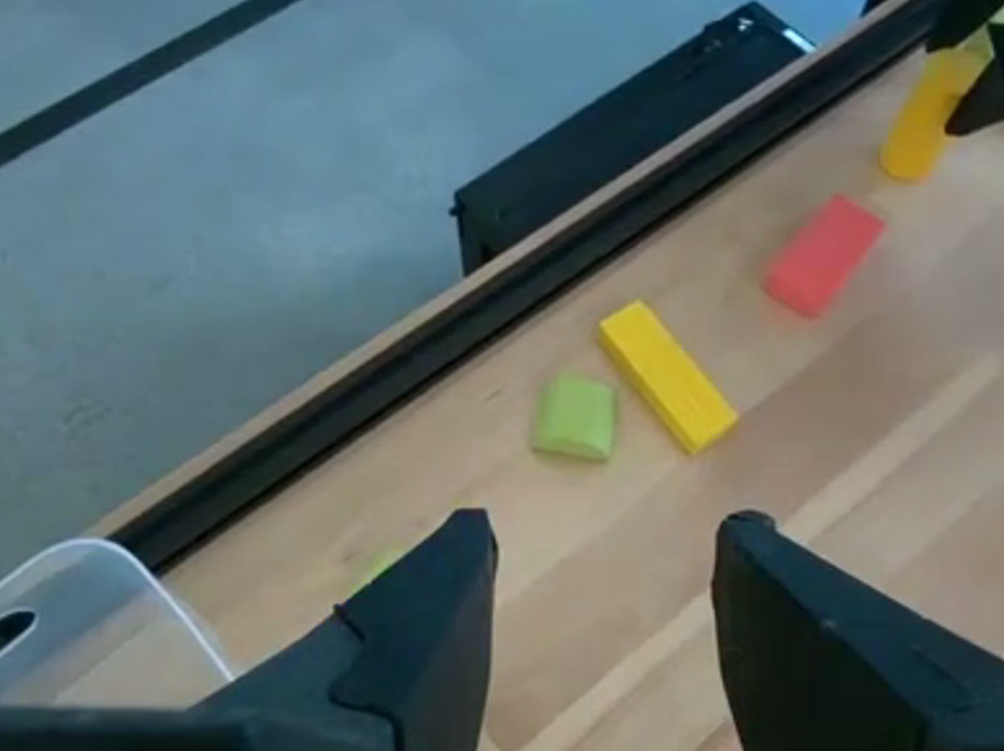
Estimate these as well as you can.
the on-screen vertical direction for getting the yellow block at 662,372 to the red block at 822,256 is up
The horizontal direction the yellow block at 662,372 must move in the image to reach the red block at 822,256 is right.
